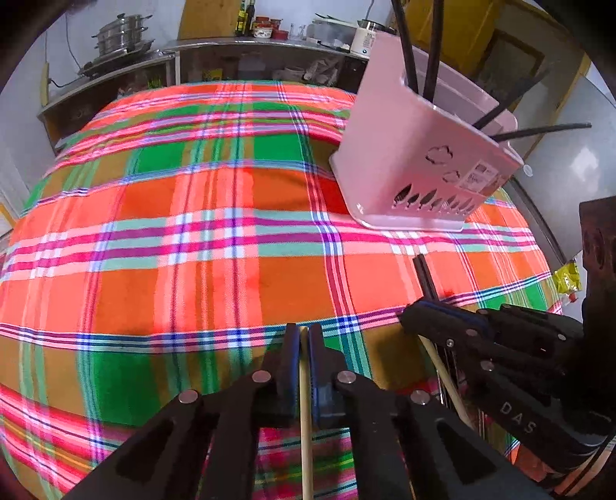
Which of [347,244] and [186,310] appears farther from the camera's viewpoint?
[347,244]

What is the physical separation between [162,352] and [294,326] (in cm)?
7.4

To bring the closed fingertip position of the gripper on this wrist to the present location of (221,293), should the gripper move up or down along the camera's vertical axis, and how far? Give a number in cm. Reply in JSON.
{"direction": "up", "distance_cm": 2.1}

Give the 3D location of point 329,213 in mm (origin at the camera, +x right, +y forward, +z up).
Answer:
(19, 180, 43)

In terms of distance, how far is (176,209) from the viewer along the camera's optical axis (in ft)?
0.483

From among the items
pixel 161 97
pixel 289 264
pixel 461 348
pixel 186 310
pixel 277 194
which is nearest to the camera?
pixel 461 348

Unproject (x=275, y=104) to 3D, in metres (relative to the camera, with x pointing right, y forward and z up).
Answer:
(-0.038, 0.245, 0.208)

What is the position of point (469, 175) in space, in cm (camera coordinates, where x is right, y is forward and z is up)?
(12.8, 14.2, 7.3)

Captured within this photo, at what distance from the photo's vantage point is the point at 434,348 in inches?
5.29

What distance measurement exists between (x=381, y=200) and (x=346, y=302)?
0.265ft

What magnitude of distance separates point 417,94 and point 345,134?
98 millimetres

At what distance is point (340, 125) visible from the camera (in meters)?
0.247

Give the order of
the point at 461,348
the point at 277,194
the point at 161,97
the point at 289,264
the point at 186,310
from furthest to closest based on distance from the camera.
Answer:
the point at 161,97
the point at 277,194
the point at 289,264
the point at 186,310
the point at 461,348

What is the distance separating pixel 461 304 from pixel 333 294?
0.379 ft

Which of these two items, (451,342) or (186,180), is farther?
(186,180)

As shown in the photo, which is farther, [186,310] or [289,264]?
[289,264]

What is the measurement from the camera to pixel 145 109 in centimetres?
23.1

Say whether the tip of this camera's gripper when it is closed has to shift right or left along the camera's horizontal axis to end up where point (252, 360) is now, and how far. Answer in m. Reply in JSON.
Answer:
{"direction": "left", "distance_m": 0.028}

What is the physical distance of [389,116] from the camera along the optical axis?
0.123m

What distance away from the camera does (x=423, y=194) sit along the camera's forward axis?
161 mm

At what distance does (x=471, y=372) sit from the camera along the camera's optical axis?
7.7 centimetres

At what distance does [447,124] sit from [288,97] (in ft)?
0.991

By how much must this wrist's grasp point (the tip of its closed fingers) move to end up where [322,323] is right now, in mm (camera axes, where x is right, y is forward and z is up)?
(10, 4, 3)

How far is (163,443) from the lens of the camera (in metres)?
0.046

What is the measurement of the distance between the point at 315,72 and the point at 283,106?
132.3 centimetres

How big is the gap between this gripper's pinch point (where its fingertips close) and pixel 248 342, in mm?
33

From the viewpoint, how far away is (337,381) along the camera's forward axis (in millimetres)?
76
